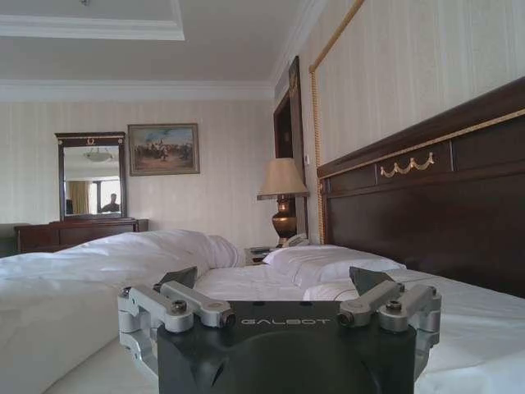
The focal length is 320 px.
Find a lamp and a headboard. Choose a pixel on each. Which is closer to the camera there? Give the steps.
Lamp: pixel (283, 185), depth ≈ 251.6 cm
Headboard: pixel (429, 197), depth ≈ 113.2 cm
Compare the depths: 113.2 < 251.6
Closer to the camera: headboard
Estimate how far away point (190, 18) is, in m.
2.596
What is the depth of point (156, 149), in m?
3.752
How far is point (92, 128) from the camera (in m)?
3.666
